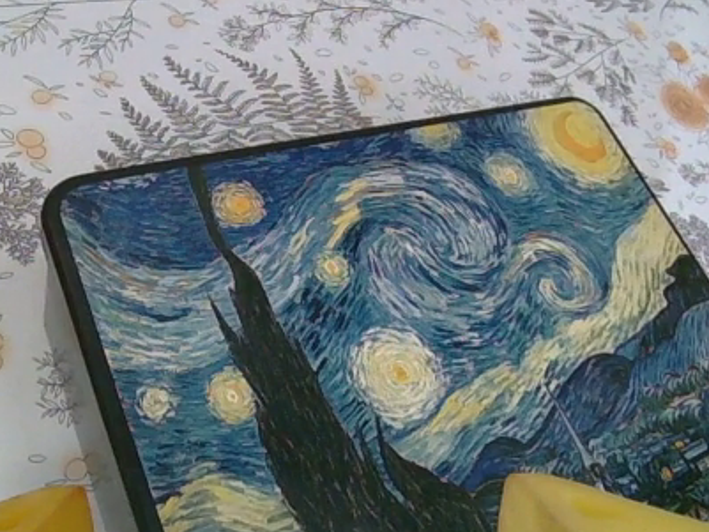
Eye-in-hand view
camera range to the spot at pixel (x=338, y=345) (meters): 0.21
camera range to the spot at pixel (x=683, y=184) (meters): 0.46
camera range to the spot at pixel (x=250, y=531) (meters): 0.18
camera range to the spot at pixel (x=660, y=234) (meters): 0.29
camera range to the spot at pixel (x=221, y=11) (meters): 0.37
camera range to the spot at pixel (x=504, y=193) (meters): 0.27
